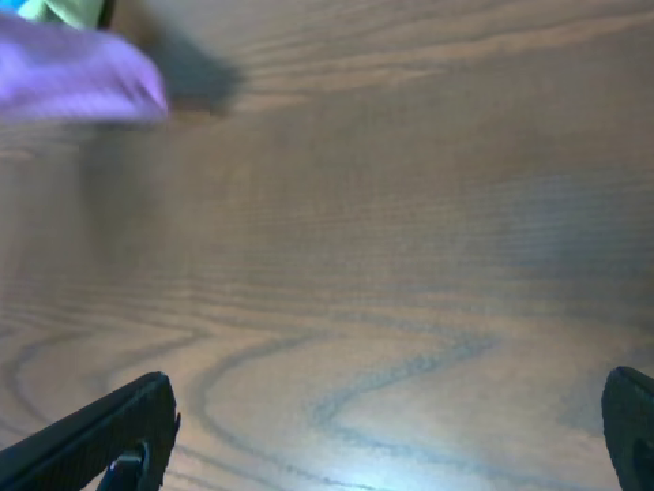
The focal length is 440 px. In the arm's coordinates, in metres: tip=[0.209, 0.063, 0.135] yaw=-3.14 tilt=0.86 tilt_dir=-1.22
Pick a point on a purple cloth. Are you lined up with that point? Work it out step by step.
Purple cloth: pixel (61, 72)
Spot straight below the gripper: (490, 410)
Gap right in the image ~ -0.223 m
Gap up in the image ~ 0.190 m
Image right, in the arm's axes = (cos(yaw), sin(yaw)) = (cos(-3.14), sin(-3.14)) = (-1.000, -0.002)
Image up, in the arm's axes = (-sin(yaw), cos(yaw)) = (0.002, -1.000)
Move = gap right * image right + gap up * image up = -0.223 * (-1.000, -0.002) + 0.190 * (0.002, -1.000) = (0.223, -0.190) m
Target = tip + move = (0.209, 0.063) + (0.223, -0.190) = (0.432, -0.127) m
Distance to move = sqrt(0.223**2 + (-0.190)**2) = 0.293 m
Lined up (within 0.02 m)? 0.293 >= 0.02, so no
